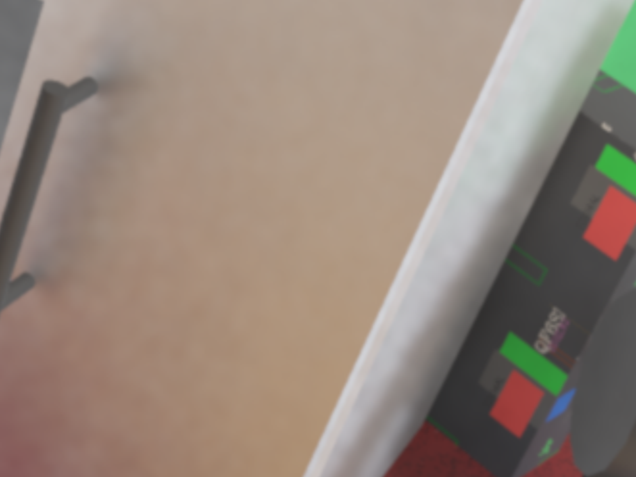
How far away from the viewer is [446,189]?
65.6 cm

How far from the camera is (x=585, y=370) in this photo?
2.758 feet

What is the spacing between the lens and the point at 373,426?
810 millimetres

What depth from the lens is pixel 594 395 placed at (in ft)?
2.686

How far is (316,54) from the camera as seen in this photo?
0.640 metres

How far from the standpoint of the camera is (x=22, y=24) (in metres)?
0.947

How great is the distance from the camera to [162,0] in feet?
2.160
